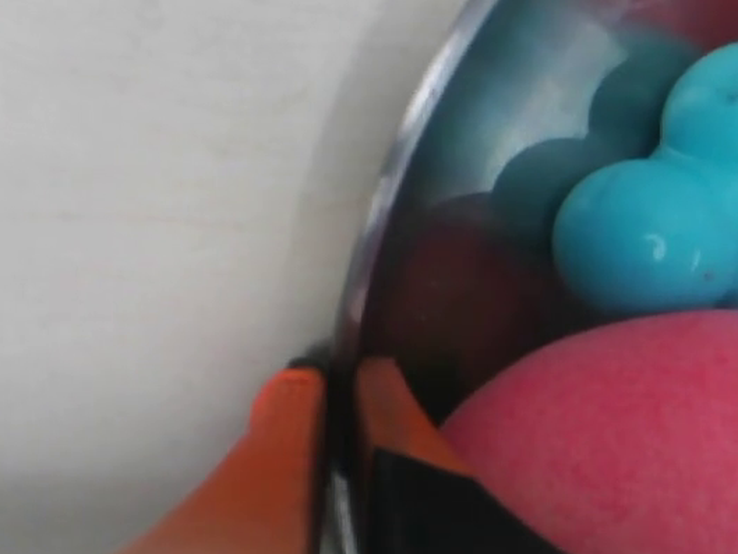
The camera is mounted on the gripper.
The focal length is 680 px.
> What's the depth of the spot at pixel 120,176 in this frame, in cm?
10.2 cm
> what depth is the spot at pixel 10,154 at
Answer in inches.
3.8 in
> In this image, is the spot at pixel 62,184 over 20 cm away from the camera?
no
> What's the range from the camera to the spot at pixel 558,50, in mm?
119 mm
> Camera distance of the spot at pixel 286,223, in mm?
113 mm
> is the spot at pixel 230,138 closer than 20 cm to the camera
yes
